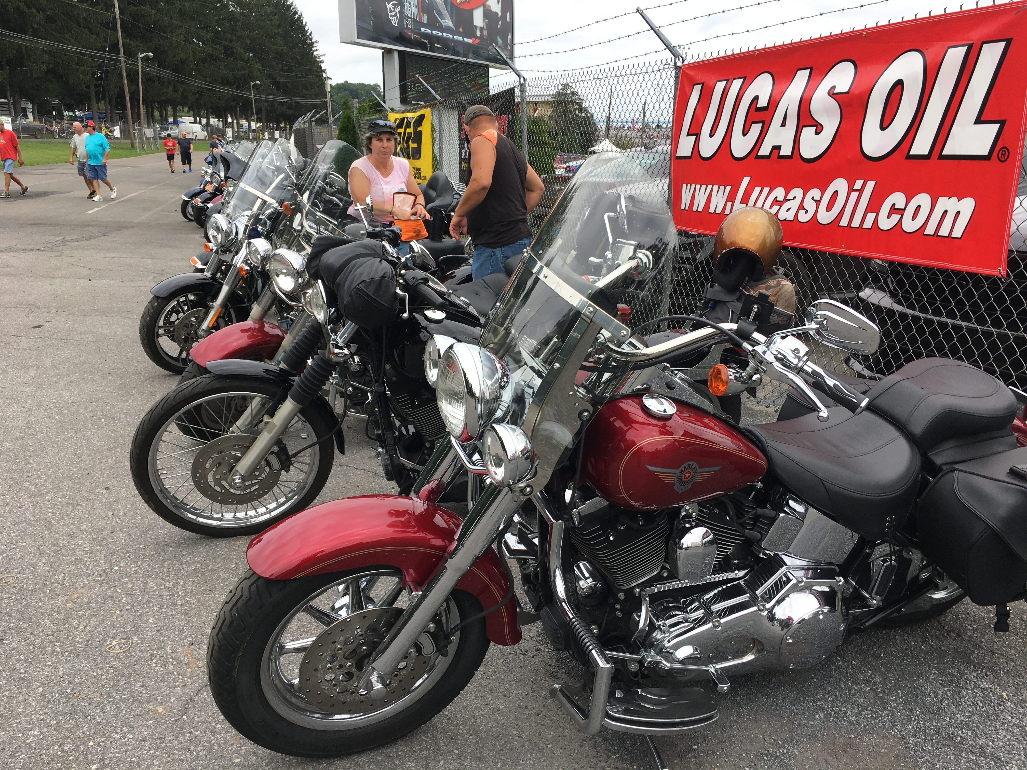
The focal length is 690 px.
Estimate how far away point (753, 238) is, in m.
2.273
